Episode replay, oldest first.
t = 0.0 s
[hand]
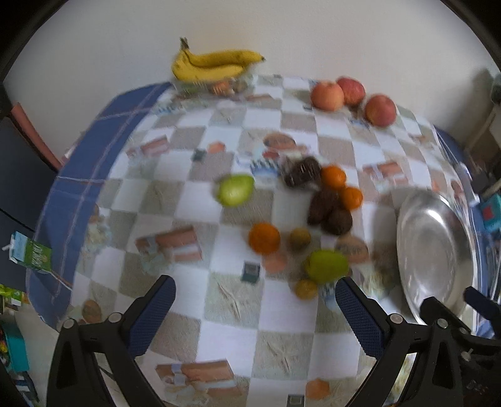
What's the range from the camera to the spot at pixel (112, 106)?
Around 40.9 cm.
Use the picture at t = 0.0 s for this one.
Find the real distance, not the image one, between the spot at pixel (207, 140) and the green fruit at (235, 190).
Around 14.0 cm.
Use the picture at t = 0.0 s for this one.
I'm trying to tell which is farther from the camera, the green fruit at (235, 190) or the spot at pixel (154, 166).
The spot at pixel (154, 166).
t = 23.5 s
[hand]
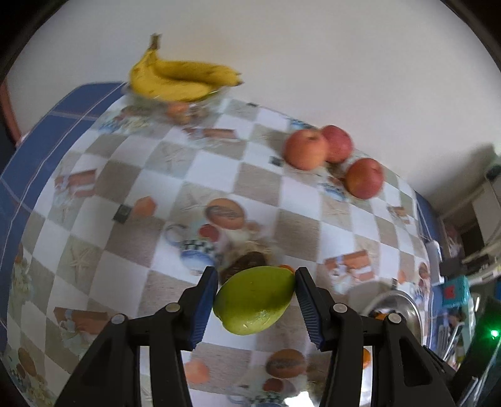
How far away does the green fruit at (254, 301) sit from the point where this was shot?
Around 9.2 cm.
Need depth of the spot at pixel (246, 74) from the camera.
Around 31.0 cm.
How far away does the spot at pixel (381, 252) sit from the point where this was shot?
Around 28.0 cm.
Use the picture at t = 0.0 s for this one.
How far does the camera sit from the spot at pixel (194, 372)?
Around 16.8 cm.
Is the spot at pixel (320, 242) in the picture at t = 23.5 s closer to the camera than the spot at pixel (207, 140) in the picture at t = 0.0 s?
Yes.
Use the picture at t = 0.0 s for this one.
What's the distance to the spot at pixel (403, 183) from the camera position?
Around 26.3 cm.
